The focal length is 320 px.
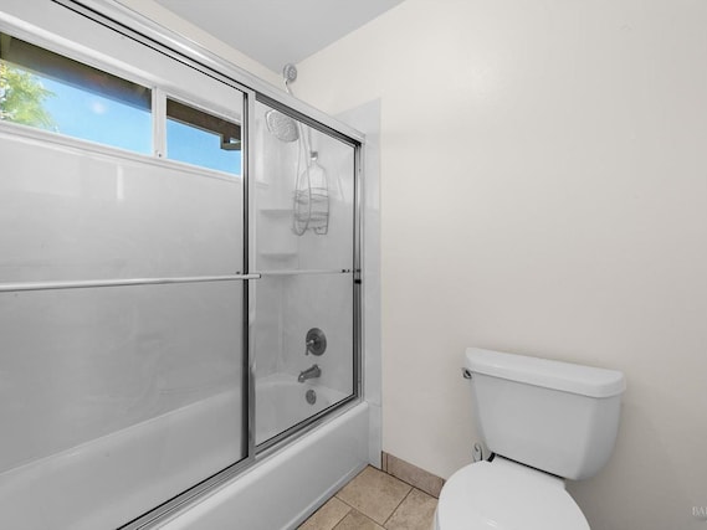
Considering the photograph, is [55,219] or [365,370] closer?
[55,219]

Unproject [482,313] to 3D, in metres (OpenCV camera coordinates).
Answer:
(0.54, 0.21, 1.39)

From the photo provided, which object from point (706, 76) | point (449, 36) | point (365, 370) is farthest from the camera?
point (365, 370)

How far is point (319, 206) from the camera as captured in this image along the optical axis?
1.75m

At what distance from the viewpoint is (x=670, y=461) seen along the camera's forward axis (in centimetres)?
106

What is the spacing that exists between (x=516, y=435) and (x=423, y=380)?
49 centimetres

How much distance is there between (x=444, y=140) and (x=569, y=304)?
2.79ft

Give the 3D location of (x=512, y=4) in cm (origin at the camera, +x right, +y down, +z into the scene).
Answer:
(63, -104, 131)

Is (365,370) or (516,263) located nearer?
(516,263)

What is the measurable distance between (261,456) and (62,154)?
4.51 ft

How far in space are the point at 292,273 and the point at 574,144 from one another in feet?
4.13

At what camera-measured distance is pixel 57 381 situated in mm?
1224

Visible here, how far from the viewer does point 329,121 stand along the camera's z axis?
5.25 ft

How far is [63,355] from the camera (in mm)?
1249

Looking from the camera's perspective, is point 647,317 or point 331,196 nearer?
point 647,317

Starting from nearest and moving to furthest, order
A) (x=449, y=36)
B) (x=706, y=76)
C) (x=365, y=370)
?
(x=706, y=76)
(x=449, y=36)
(x=365, y=370)

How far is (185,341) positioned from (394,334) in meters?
1.02

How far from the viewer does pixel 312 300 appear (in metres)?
1.76

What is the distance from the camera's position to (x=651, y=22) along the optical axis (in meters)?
1.08

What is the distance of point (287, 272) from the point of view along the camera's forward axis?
1.54 metres

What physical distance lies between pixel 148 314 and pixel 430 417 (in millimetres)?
1381

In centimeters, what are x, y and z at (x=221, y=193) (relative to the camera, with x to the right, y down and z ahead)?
(-57, -31, 135)

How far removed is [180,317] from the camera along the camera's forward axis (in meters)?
1.45
